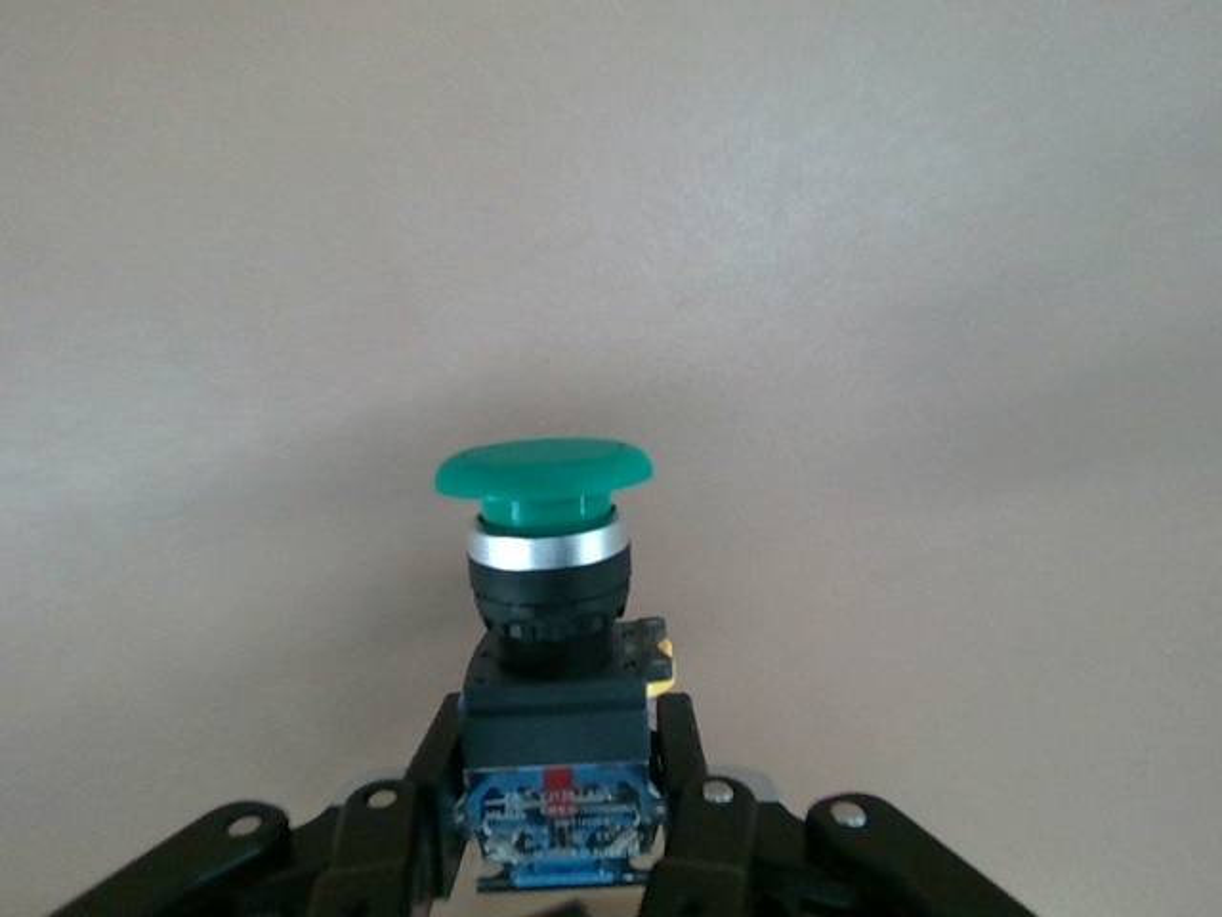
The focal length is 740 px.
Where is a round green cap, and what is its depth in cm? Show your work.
Location: (541, 488)
Endpoints: (442, 492), (642, 482)
Apparent span = sqrt((642 - 442)^2 + (492 - 482)^2) = 200 px
True span ≈ 3.4 cm
Depth = focal length * true span / apparent span = 740 * 3.4 / 200 = 12.6 cm
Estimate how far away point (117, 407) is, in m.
0.32
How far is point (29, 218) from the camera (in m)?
0.30
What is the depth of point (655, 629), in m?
0.15
